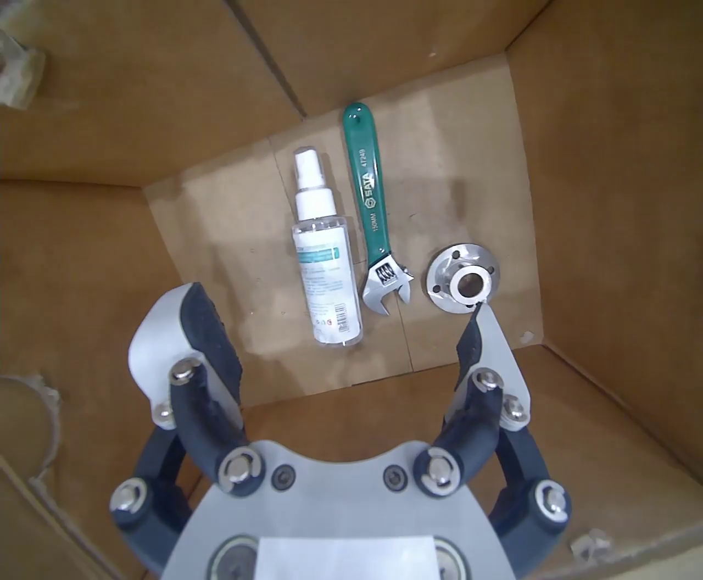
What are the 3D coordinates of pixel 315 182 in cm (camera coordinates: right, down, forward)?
(-1.8, -7.3, 17.2)

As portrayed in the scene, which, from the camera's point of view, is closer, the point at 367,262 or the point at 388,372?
the point at 367,262

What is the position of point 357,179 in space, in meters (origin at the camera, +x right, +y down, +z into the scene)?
(0.010, -0.080, 0.184)

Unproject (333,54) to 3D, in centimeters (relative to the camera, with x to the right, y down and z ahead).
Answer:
(-0.5, -10.9, 11.5)

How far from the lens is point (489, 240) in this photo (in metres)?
0.197

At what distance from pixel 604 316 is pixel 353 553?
174 millimetres

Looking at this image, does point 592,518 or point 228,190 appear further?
point 228,190

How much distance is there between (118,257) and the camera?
18.0cm

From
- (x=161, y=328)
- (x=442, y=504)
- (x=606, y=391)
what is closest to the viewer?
(x=442, y=504)

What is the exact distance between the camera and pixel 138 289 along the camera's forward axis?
190 mm

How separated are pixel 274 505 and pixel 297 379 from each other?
0.684ft

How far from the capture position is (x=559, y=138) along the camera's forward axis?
13.2 centimetres

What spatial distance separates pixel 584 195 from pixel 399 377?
18.5cm

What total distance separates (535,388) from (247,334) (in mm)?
233

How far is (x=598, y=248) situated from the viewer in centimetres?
12.9

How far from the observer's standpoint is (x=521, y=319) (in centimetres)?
21.2

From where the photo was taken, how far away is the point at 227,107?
12.8cm

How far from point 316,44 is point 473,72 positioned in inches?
4.89

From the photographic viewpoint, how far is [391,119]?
0.586ft

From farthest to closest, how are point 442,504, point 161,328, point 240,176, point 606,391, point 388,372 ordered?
point 388,372, point 240,176, point 606,391, point 161,328, point 442,504

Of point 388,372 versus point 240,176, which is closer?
point 240,176

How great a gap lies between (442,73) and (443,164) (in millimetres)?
58

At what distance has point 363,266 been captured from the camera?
21.4 cm
